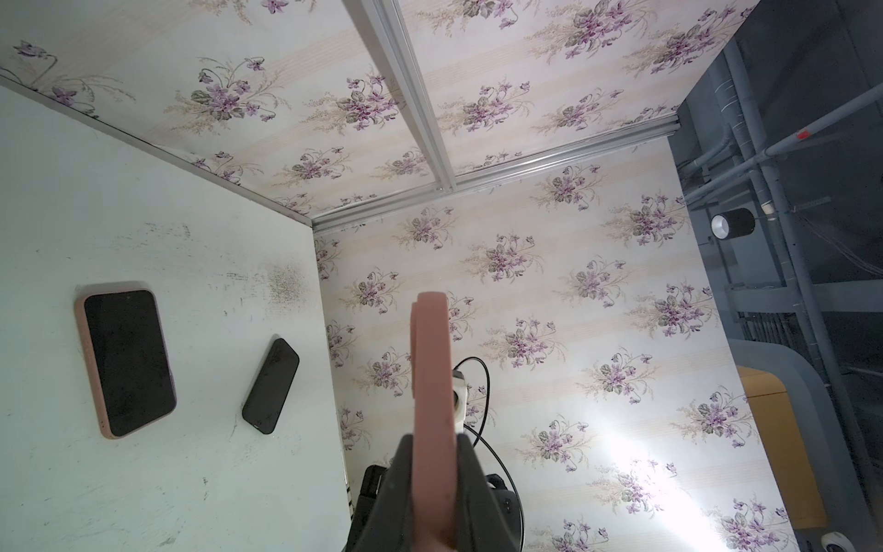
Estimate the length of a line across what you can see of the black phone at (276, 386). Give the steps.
Real size ≈ 6.7 cm
Opposite edges: (256, 378), (288, 392)
Apparent size = sqrt((288 - 256)^2 + (392 - 378)^2) = 35 px
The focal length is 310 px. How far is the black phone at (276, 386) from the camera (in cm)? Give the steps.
Distance from the camera = focal length * real size / apparent size = 310 * 6.7 / 35 = 59.3 cm
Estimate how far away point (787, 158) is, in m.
1.962
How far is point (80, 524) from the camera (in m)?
0.297
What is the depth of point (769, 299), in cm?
212.5
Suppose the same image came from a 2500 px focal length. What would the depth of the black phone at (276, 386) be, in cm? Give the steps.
Distance from the camera = focal length * real size / apparent size = 2500 * 6.7 / 35 = 478.6 cm
